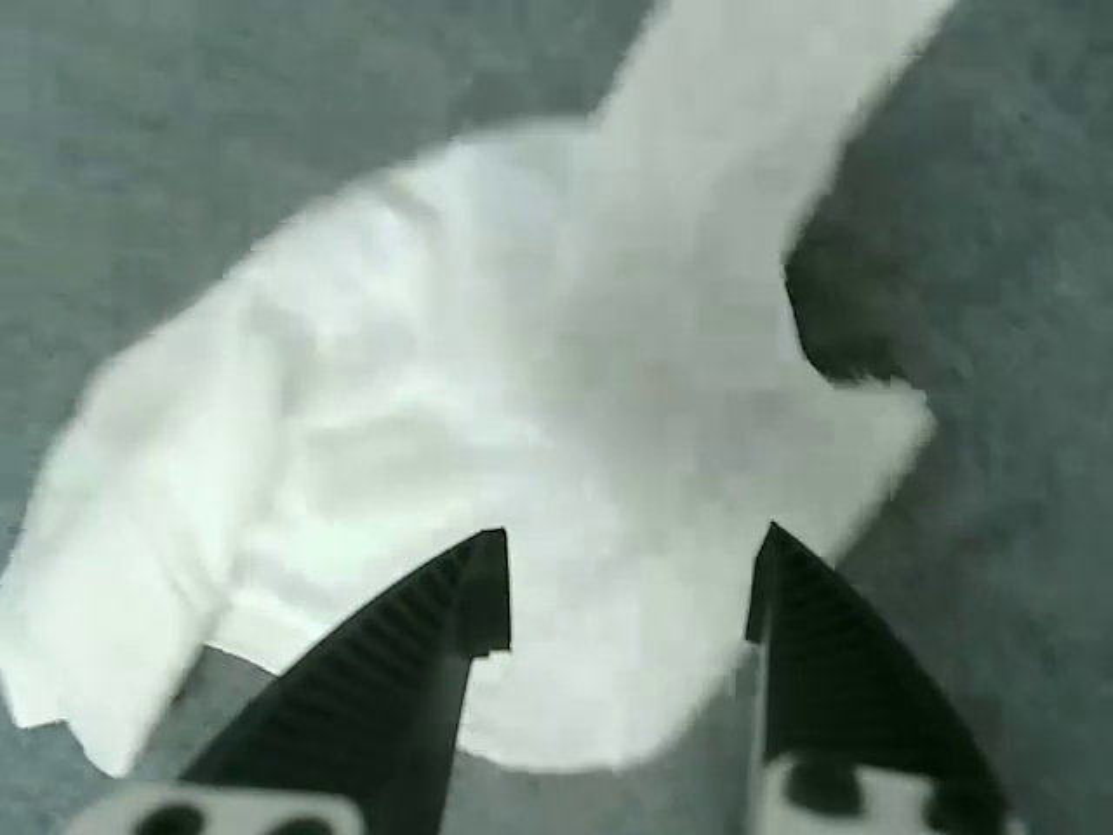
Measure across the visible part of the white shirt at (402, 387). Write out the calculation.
Real size ≈ 28.4 cm
Edges: (89, 387), (910, 387)
Apparent size = 910 − 89 = 821 px
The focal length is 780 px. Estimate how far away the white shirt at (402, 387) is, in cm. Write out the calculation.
Depth = focal length × real size / apparent size = 780 × 28.4 / 821 = 27.0 cm
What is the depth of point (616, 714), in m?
0.244
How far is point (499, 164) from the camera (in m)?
0.265
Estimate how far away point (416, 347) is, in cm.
26.1
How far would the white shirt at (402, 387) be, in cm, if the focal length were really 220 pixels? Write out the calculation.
Depth = focal length × real size / apparent size = 220 × 28.4 / 821 = 7.6 cm
